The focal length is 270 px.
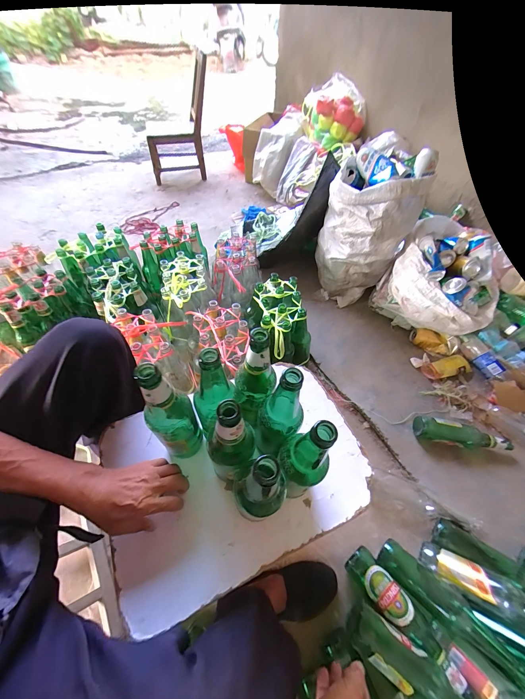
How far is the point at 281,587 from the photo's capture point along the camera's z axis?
0.550 m

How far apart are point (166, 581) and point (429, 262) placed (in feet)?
3.597

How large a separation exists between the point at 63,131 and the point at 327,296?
2.196 m

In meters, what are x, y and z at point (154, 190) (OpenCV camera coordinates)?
(-0.649, -0.954, 1.599)

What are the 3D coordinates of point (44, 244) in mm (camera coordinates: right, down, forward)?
(-1067, -515, 1306)

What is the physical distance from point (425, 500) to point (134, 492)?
0.705 meters

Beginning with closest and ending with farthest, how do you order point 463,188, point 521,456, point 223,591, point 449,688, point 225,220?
1. point 223,591
2. point 449,688
3. point 521,456
4. point 463,188
5. point 225,220

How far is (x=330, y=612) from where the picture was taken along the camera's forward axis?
57.6 centimetres

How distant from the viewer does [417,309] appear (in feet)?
3.023

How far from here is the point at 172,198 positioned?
1.634 metres

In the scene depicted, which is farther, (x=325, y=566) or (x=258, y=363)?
(x=325, y=566)

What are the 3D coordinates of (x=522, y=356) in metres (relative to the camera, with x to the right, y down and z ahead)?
(0.838, 0.024, 0.859)

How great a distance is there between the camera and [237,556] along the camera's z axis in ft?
1.359

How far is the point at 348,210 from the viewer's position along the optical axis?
2.872ft

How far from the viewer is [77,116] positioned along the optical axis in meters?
1.877

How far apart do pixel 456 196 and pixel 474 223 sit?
0.503 ft

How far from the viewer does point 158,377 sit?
311 mm

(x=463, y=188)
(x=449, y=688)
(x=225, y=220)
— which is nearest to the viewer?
(x=449, y=688)

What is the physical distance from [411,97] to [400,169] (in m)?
0.737

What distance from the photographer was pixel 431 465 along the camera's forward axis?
0.733m

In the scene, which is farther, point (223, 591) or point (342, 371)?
point (342, 371)

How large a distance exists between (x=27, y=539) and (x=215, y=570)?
25.7 centimetres

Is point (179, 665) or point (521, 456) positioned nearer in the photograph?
point (179, 665)
